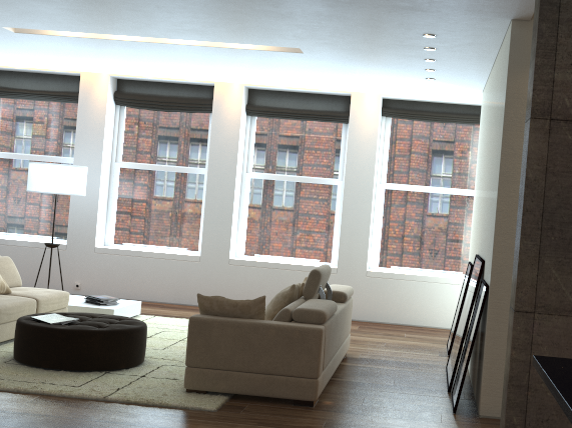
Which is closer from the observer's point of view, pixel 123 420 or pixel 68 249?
pixel 123 420

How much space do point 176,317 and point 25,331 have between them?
3638mm

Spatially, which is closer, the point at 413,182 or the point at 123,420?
the point at 123,420

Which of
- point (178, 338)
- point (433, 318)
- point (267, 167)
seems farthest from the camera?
point (267, 167)

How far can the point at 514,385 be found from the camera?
4.51 meters

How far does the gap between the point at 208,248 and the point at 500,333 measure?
612 centimetres

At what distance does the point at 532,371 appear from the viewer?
4499 mm

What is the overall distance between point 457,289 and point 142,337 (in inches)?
204

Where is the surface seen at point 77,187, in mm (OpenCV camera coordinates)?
(-2547, -327, 11250)

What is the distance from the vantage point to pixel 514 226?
6.51 m

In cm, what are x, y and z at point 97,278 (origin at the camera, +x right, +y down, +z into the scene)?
(-252, 87, 1228)

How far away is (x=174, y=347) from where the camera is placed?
339 inches

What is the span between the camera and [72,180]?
36.7 ft

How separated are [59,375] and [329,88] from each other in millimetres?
5724

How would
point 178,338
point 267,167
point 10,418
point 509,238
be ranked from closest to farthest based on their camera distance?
point 10,418, point 509,238, point 178,338, point 267,167

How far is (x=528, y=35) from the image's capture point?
21.3 feet

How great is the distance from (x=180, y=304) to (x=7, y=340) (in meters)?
3.87

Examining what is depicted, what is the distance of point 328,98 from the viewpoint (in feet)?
39.6

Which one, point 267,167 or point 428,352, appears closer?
point 428,352

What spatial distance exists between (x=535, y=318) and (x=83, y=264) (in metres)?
8.78

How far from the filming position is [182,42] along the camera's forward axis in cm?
915

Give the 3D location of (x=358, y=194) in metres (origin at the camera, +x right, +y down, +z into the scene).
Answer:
(0.95, -0.26, 11.70)

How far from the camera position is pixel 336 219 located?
12.1 meters
